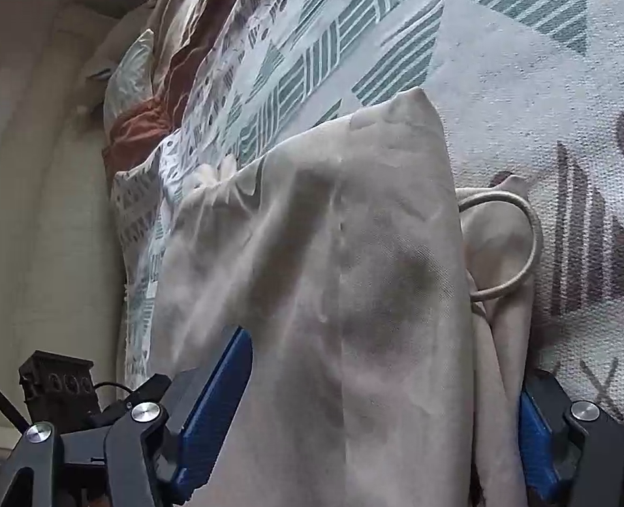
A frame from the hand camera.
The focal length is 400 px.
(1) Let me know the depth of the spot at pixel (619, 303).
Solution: From the lens, the spot at pixel (619, 303) is about 2.9 inches away.
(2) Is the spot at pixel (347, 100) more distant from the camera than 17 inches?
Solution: no
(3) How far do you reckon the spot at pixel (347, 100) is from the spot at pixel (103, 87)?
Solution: The straight-line distance between the spot at pixel (347, 100) and the spot at pixel (103, 87) is 51.6 inches.
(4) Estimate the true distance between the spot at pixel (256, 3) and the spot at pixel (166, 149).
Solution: Straight-line distance, the spot at pixel (256, 3) to the spot at pixel (166, 149): 16.5 inches.
